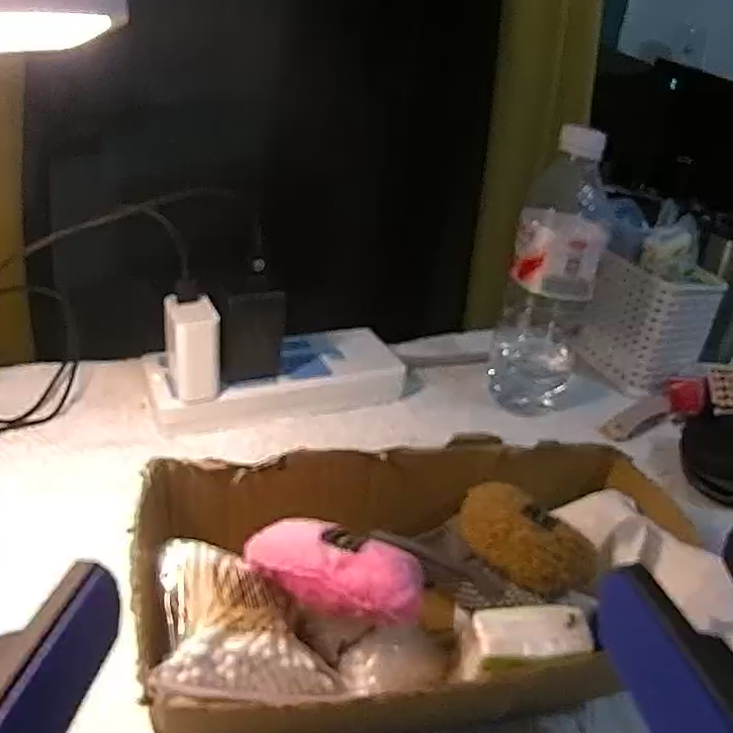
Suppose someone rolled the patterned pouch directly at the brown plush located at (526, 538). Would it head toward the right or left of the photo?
right

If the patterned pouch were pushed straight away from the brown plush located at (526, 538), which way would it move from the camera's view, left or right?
left

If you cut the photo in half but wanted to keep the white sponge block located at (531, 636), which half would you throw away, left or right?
left

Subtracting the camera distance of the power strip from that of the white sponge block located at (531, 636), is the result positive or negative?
negative

